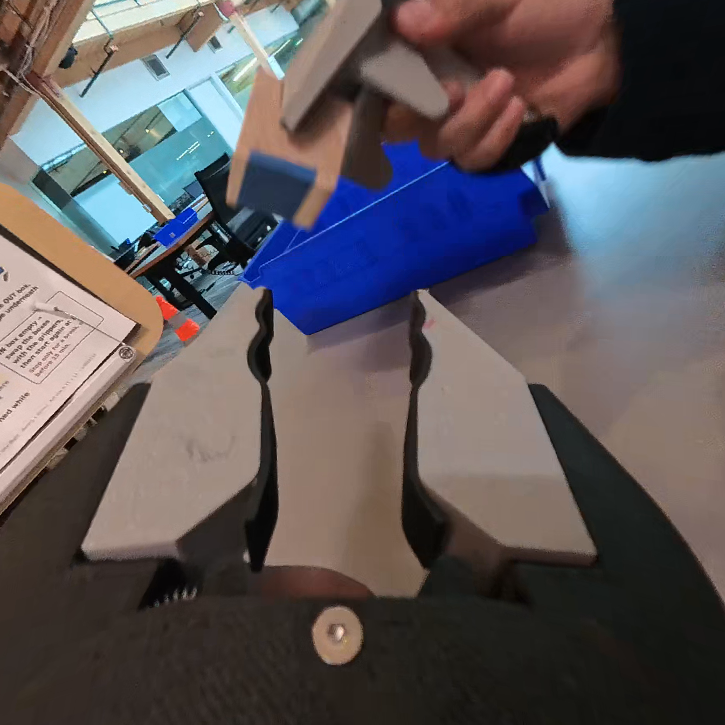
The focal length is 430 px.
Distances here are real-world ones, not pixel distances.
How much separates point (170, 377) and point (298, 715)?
2.61 inches

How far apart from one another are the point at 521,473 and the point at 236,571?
48 millimetres

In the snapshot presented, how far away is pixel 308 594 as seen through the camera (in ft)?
0.821

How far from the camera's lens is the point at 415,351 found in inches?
4.34

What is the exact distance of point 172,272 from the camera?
10.108 ft

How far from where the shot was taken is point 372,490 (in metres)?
0.281

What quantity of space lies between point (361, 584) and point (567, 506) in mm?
194

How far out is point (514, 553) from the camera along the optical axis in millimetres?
66

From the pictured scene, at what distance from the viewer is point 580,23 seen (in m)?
0.200

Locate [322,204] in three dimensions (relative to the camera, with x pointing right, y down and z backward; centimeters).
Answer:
(-1.6, -6.1, -15.9)

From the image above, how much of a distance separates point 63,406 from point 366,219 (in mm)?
305

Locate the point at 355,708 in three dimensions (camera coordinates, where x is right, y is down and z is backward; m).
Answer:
(-0.001, 0.035, -0.047)

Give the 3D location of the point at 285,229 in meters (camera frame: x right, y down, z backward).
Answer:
(-0.099, -0.171, -0.533)

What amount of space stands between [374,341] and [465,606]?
1.167 ft

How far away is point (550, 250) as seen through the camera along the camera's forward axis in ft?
1.143

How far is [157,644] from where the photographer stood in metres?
0.050

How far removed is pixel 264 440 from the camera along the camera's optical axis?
3.12 inches
